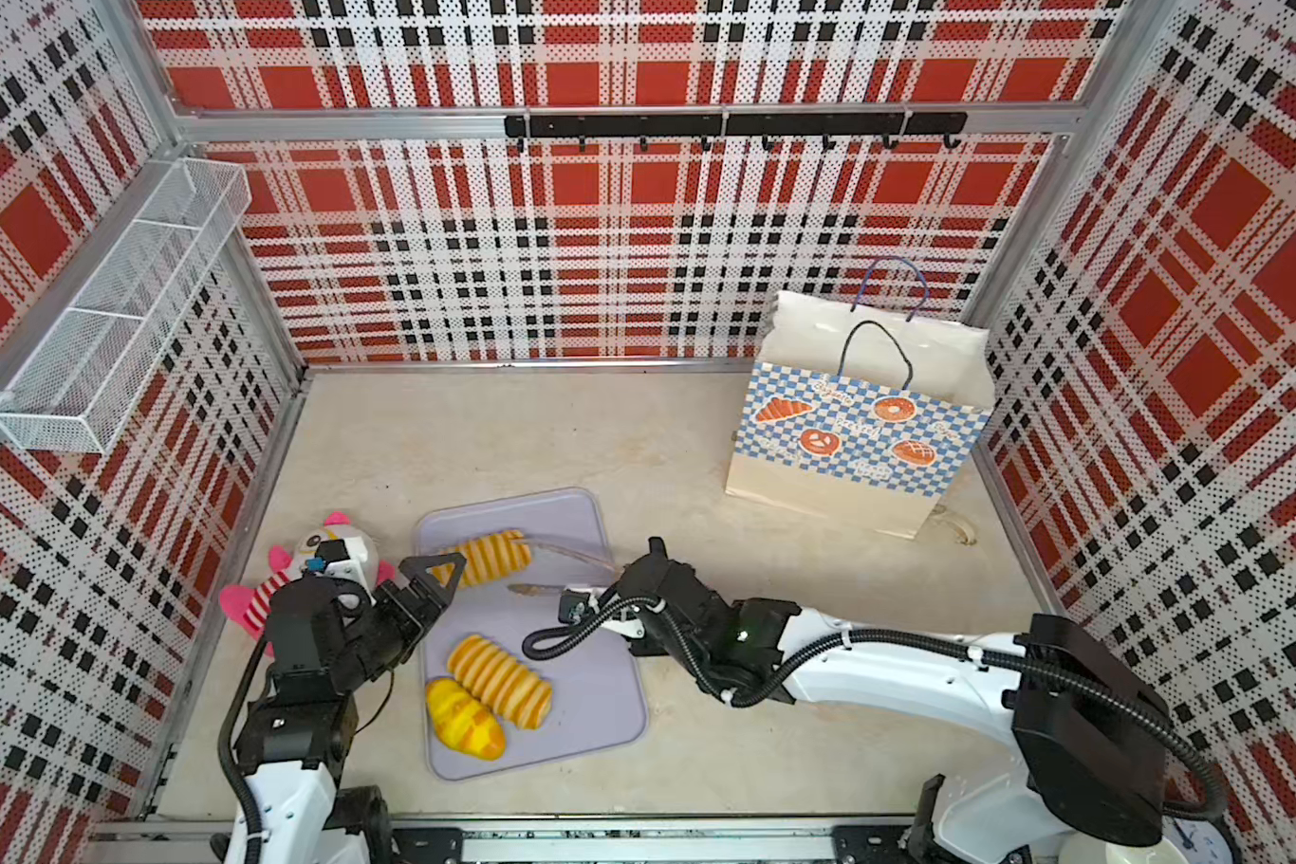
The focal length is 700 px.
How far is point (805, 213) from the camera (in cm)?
105.6
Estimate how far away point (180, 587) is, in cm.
95.0
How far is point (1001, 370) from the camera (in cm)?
113.6
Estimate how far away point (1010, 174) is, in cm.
99.0
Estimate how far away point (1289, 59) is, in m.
0.667
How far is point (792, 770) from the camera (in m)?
0.816
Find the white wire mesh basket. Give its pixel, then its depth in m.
(76, 393), 0.692 m
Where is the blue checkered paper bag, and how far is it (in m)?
(860, 410), 0.865 m
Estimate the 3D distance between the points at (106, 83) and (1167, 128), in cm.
123.8
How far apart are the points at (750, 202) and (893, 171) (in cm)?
20.0
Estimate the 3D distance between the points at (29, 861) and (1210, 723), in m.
1.241
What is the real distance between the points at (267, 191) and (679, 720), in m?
0.923
